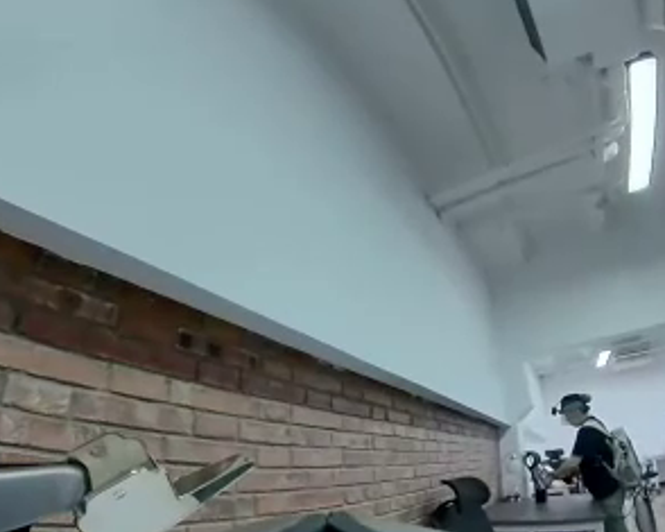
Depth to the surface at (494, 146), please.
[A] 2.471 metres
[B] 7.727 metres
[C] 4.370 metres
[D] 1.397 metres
A
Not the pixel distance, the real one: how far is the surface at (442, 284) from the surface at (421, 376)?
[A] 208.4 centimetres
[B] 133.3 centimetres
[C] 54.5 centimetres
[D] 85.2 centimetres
D
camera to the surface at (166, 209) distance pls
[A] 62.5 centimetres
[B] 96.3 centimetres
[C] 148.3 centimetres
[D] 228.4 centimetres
A
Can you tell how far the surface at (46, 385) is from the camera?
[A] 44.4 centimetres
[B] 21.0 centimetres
A
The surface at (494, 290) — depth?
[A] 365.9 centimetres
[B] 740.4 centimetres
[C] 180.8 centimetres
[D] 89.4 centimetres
A
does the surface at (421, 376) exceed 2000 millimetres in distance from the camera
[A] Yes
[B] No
B
